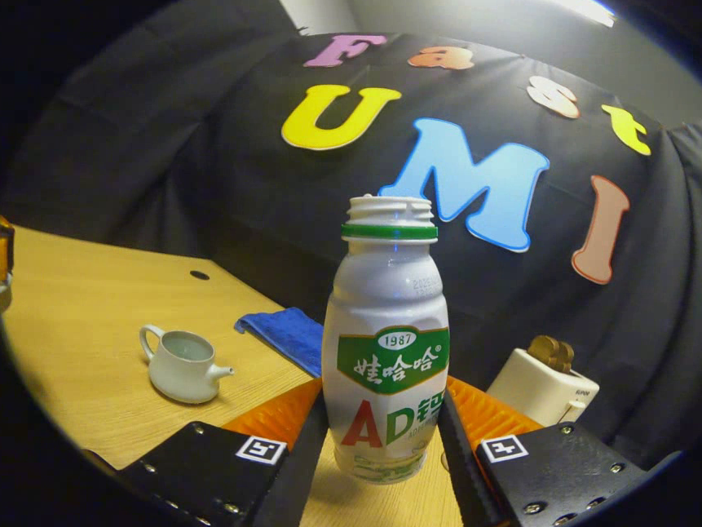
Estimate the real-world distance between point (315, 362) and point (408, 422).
13.0 inches.

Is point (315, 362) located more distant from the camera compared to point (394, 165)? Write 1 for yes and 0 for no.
0

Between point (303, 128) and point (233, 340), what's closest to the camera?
Point (233, 340).

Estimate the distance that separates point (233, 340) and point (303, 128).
25.6 inches.

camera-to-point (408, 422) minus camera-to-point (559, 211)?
-14.6 inches.

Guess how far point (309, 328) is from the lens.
20.2 inches.

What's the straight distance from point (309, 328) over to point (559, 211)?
25.6 inches.

